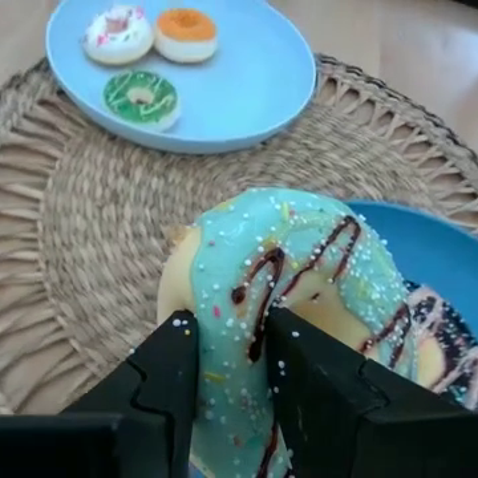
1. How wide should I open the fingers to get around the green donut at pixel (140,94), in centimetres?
About 4.6 centimetres across.
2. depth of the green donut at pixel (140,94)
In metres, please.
0.263 metres or so.
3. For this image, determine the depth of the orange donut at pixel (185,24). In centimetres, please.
Somewhere near 30.5 centimetres.
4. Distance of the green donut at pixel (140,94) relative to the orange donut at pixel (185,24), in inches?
They're about 3.2 inches apart.
